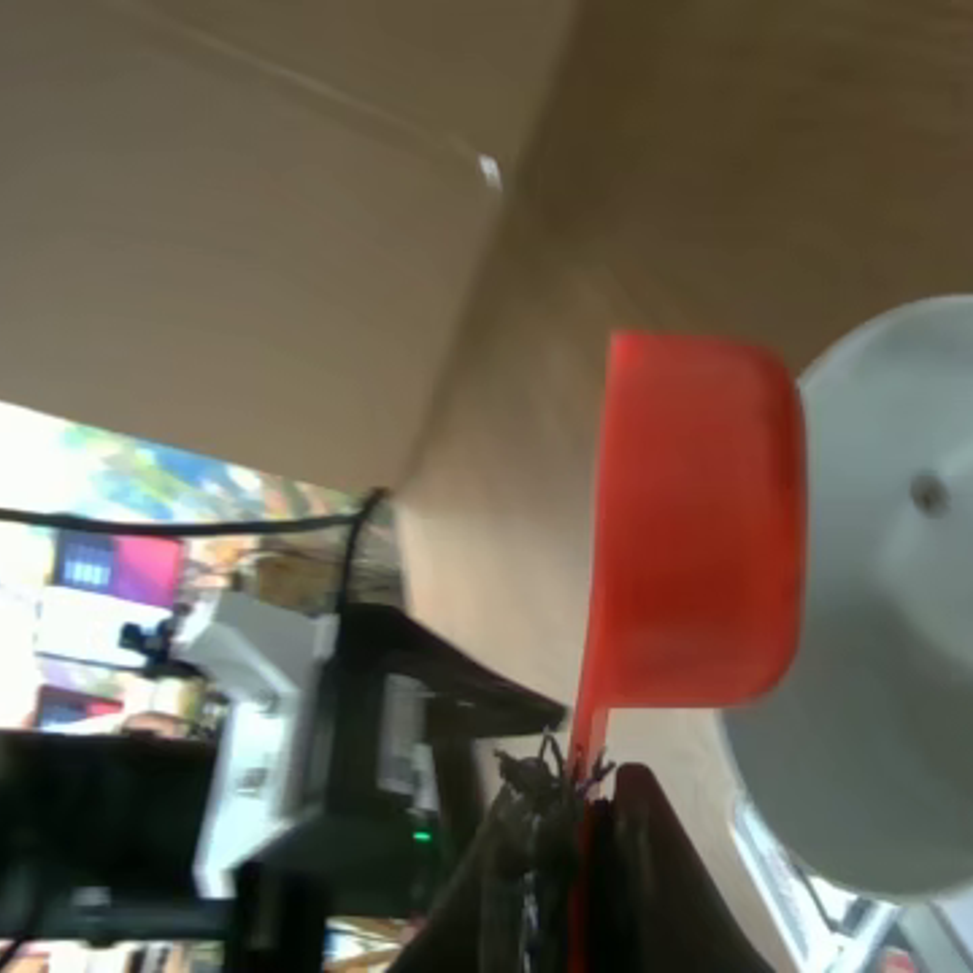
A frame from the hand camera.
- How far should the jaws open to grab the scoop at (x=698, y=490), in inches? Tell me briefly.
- The scoop at (x=698, y=490) is roughly 1.1 inches across.
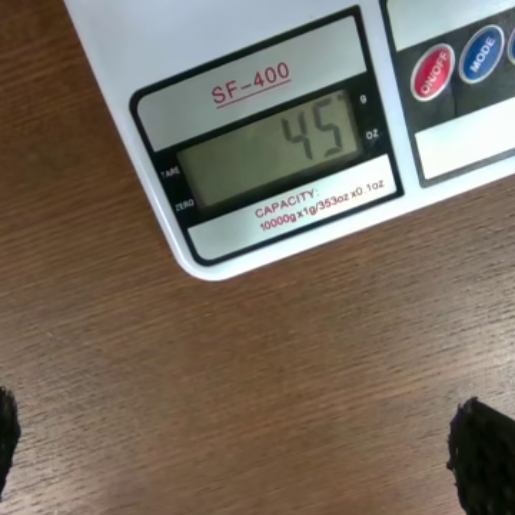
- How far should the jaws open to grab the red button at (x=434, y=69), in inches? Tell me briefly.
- The red button at (x=434, y=69) is roughly 0.4 inches across.
